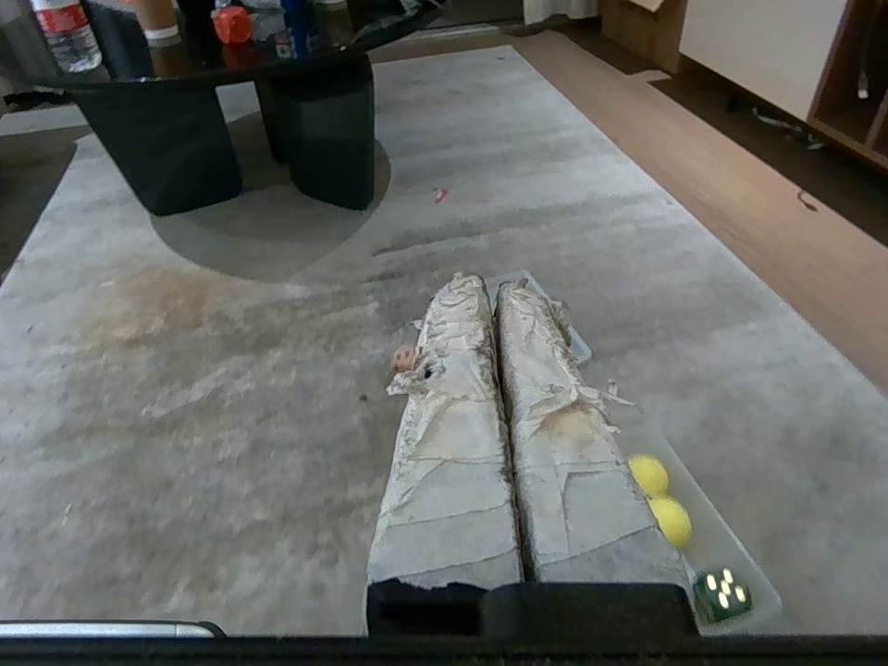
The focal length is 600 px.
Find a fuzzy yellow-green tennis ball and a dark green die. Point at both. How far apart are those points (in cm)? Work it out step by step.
Fuzzy yellow-green tennis ball: pixel (657, 474), depth ~ 78.5 cm
Dark green die: pixel (722, 595), depth ~ 67.4 cm
Offset across the image ~ 11.8 cm
Depth offset = 78.5 - 67.4 = 11.1 cm
Distance = sqrt(offset across the image**2 + depth offset**2) = sqrt(11.8**2 + 11.1**2) = 16.2 cm
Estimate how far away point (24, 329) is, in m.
1.178
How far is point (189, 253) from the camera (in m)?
1.351
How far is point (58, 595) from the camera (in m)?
0.771
